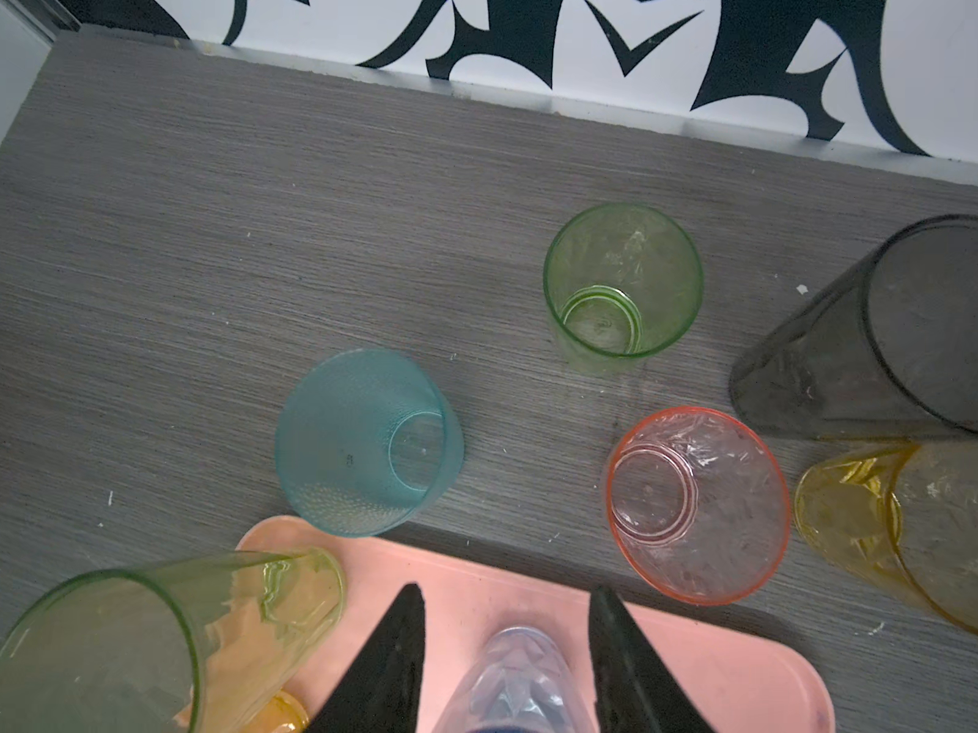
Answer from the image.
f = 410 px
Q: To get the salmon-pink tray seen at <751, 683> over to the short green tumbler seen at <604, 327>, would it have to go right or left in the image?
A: left
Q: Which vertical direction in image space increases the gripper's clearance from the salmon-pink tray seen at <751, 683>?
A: up
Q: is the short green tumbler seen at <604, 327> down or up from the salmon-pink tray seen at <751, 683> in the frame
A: up
